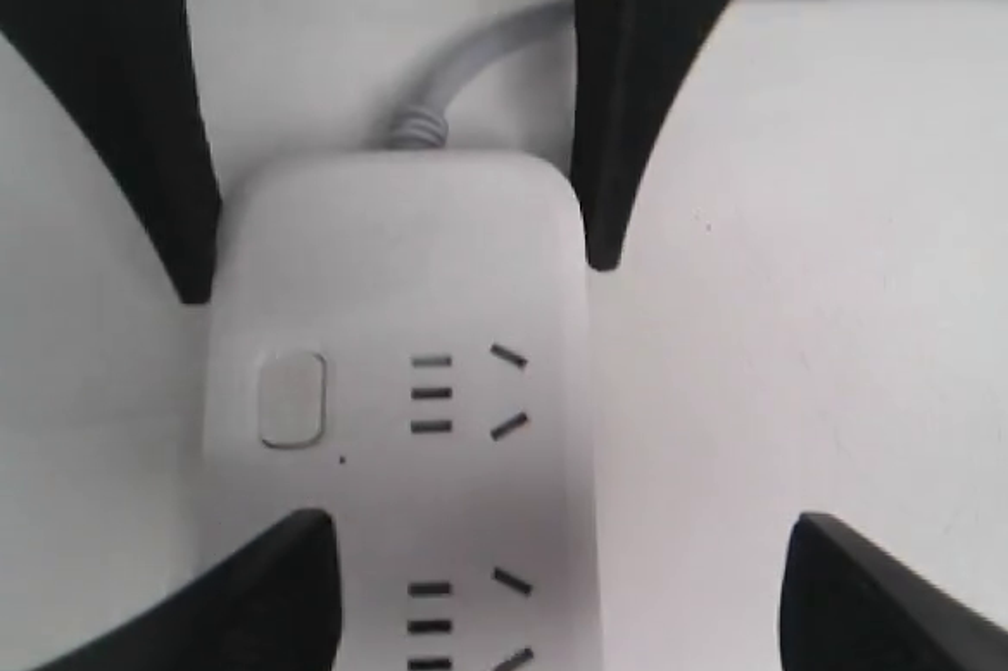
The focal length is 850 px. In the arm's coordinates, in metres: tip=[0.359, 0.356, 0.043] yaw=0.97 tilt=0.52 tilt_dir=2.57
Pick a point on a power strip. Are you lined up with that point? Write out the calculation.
Power strip: at (397, 369)
Going straight down, the gripper lands at: (557, 599)
Offset right in the image ~ -0.030 m
Offset up in the image ~ 0.041 m
Image right, in the arm's axes = (cos(yaw), sin(yaw)) = (cos(0.97), sin(0.97)) = (0.565, 0.825)
Image up, in the arm's axes = (-sin(yaw), cos(yaw)) = (-0.825, 0.565)
Move = offset right * image right + offset up * image up = -0.030 * (0.565, 0.825) + 0.041 * (-0.825, 0.565) = (-0.051, -0.002) m
New position = tip + move = (0.359, 0.356) + (-0.051, -0.002) = (0.308, 0.354) m
Length of the move = sqrt((-0.051)**2 + (-0.002)**2) = 0.051 m
Lined up (within 0.02 m)? 0.051 >= 0.02, so no
